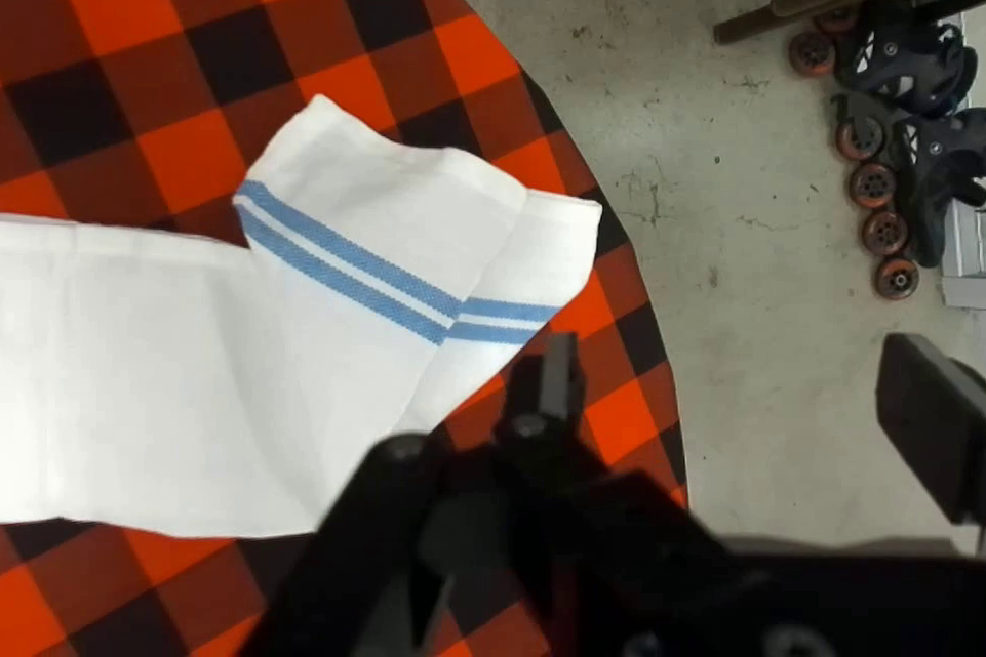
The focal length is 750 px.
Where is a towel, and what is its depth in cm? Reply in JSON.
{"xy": [175, 373], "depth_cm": 36.2}
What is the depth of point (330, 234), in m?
0.355
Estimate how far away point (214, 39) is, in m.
0.373
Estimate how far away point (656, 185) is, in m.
1.297
